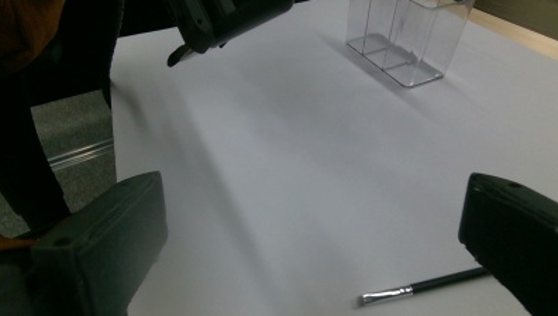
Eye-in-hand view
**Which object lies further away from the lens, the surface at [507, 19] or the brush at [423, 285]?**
the surface at [507, 19]

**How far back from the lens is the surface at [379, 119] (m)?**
0.301 meters

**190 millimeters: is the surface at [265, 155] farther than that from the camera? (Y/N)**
Y

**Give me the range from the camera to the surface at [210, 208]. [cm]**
23.8 centimeters

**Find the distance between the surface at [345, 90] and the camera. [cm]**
33.7 centimeters

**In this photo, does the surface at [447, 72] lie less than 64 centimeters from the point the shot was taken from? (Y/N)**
Y

